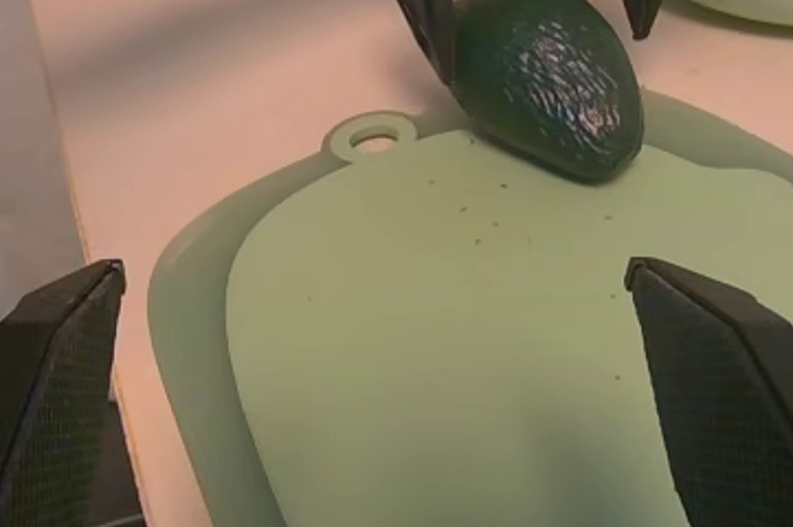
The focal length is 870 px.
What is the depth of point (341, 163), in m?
0.351
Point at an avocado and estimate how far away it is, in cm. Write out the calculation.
Position in the image: (543, 73)
Edge pixels: (488, 134), (604, 18)
Apparent size = sqrt((604 - 488)^2 + (134 - 18)^2) = 164 px
Actual size ≈ 5.8 cm
Distance = focal length * actual size / apparent size = 870 * 5.8 / 164 = 30.8 cm
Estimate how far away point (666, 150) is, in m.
0.312
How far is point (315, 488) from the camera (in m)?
0.226
